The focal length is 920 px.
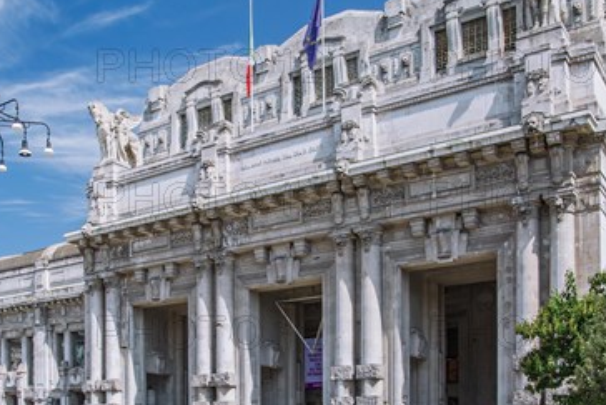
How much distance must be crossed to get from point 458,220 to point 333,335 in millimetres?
8142

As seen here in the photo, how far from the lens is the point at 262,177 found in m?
46.2

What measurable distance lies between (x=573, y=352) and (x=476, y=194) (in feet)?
38.0

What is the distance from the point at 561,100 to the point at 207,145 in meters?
19.5

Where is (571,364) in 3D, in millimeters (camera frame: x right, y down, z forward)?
(8074, 4863, 27780)

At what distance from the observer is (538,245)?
36.1 meters

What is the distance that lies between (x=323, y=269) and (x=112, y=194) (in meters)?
17.1

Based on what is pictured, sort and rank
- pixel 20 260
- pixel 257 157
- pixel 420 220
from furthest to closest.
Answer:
pixel 20 260
pixel 257 157
pixel 420 220

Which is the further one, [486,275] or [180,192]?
[180,192]

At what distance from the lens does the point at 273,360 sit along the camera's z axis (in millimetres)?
47463

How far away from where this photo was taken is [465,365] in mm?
49082

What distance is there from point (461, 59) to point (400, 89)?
3330 millimetres

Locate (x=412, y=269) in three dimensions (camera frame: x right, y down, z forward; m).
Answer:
(4.83, 2.96, 40.84)

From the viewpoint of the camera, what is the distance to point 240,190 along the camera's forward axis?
46.0 meters

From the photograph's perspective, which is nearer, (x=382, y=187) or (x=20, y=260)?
(x=382, y=187)

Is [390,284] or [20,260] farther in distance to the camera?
[20,260]

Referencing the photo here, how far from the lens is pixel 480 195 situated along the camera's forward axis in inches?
1490

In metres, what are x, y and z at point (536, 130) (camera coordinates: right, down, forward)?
(8.86, -2.70, 35.43)

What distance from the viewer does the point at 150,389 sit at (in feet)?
174

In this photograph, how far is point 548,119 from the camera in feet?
117

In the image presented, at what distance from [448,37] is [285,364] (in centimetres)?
1876

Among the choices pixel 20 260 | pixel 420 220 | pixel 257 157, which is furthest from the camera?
pixel 20 260

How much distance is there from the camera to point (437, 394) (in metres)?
41.9
